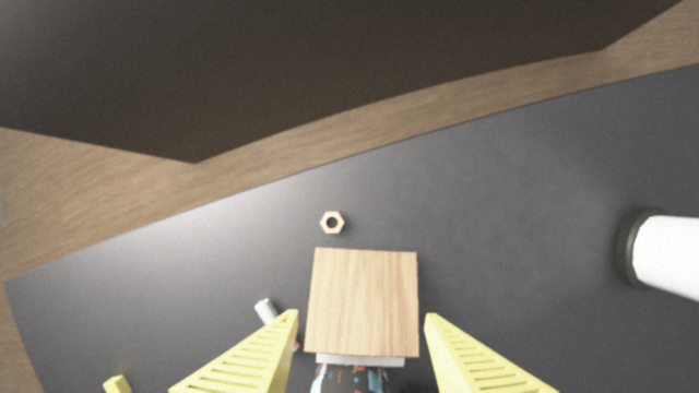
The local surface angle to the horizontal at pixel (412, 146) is 0 degrees.
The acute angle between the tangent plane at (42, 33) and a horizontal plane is 90 degrees.
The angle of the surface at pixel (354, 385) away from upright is 0 degrees.
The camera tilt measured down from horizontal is 88 degrees.
